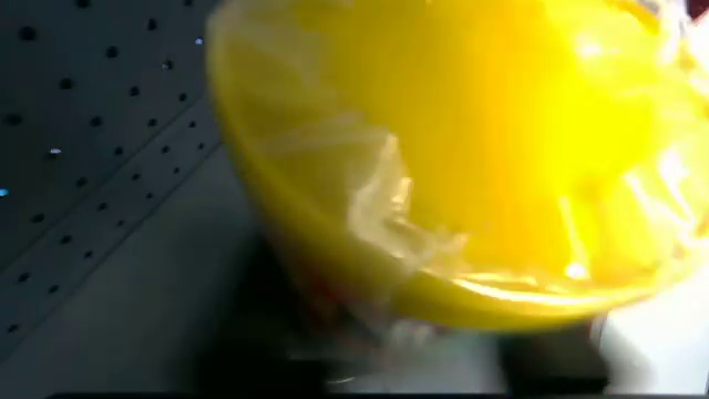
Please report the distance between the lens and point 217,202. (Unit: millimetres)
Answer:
264 mm
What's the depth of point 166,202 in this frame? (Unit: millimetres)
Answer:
260 mm
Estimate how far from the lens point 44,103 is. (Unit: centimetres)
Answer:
16.0 cm
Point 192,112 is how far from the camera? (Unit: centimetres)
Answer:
24.5 cm
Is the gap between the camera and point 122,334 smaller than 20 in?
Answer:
yes
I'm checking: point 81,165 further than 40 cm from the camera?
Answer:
no
